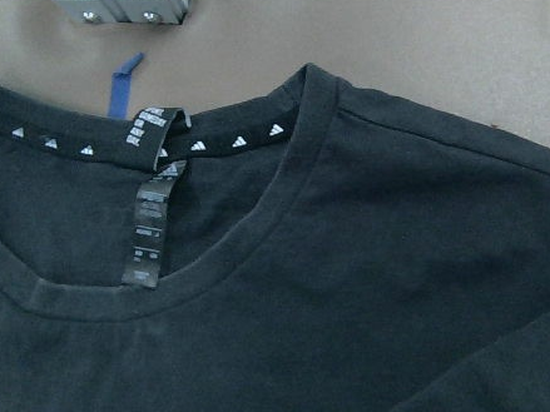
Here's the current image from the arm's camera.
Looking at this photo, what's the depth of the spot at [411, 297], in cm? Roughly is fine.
Around 25 centimeters.
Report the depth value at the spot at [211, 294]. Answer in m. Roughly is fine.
Around 0.26 meters.
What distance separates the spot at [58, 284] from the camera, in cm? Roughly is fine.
Around 28 centimeters.
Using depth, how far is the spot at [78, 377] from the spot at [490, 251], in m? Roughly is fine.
Around 0.19 meters.
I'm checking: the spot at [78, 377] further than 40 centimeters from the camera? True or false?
False.
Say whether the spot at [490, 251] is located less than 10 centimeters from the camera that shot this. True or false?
False.
